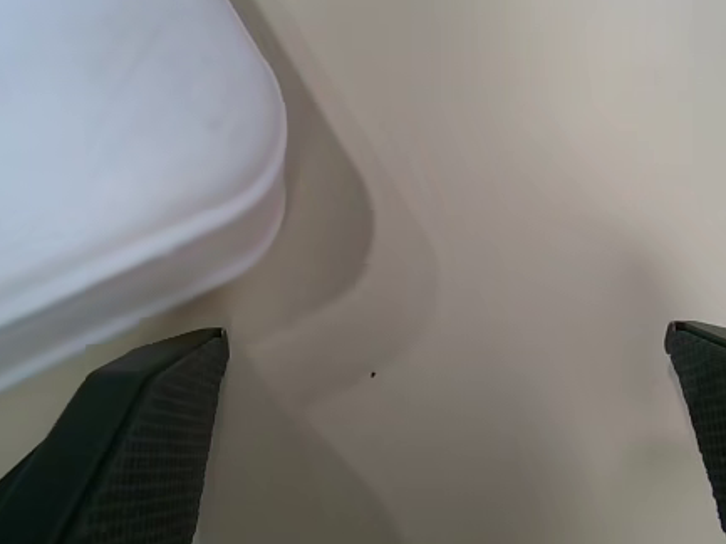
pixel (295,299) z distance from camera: 110 millimetres.
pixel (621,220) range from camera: 122 millimetres.
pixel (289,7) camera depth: 128 millimetres.
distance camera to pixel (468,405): 107 millimetres.
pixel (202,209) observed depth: 91 millimetres.
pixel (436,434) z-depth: 105 millimetres.
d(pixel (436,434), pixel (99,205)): 60 millimetres.
